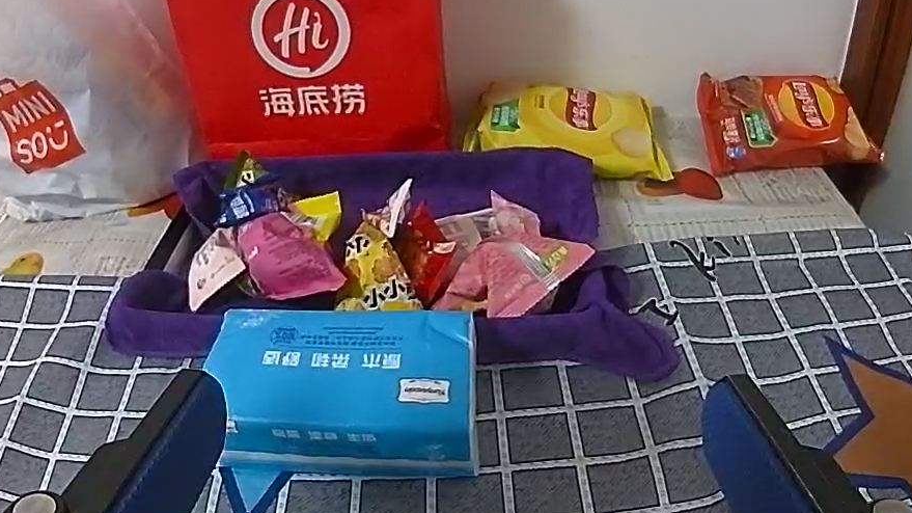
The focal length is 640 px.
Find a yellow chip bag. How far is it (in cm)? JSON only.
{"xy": [605, 127], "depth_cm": 58.3}
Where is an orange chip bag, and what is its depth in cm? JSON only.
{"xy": [754, 122], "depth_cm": 58.3}
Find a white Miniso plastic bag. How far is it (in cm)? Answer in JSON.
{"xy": [51, 79], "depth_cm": 46.3}
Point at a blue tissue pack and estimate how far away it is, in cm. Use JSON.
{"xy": [328, 394], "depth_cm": 32.1}
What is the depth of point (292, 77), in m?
0.527
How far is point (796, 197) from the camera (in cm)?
55.0
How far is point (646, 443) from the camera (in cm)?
34.6
